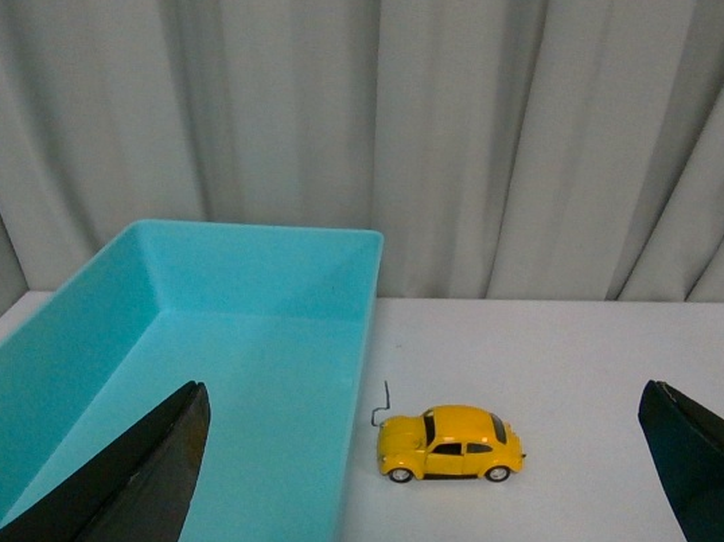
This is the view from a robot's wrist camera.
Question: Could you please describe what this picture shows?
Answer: A small yellow toy car with a bent wire by its front sits on a white surface beside an open turquoise bin, with pale grey curtains behind and dark gripper fingers at the left and right edges.

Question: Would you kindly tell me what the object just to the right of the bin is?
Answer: It is a small yellow toy car.

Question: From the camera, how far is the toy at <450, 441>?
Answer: 36.9cm

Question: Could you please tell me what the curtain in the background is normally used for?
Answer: A curtain is normally used to block light or give privacy.

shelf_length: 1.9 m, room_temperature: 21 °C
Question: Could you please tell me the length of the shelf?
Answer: The shelf is 1.9 m long.

